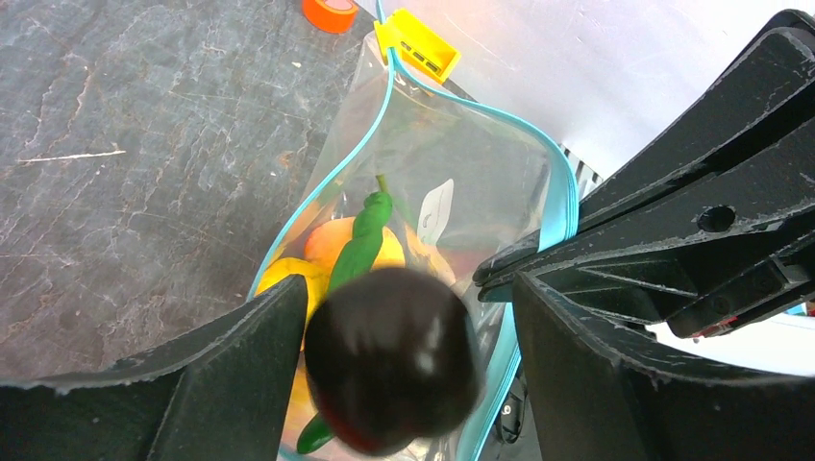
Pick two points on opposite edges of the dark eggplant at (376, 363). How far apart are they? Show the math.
Physical span ≈ 5.5 cm
Edges: (311, 388), (472, 328)
Span in pixels = √((472 - 311)² + (388 - 328)²) = 172 px
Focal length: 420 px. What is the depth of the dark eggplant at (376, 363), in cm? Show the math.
Depth = focal length × physical span / span in pixels = 420 × 5.5 / 172 = 13.4 cm
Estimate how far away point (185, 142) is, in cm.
37.6
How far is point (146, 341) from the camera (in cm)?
30.9
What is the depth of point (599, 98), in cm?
54.9
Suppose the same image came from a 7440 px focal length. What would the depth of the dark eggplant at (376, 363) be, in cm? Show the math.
Depth = focal length × physical span / span in pixels = 7440 × 5.5 / 172 = 237.9 cm
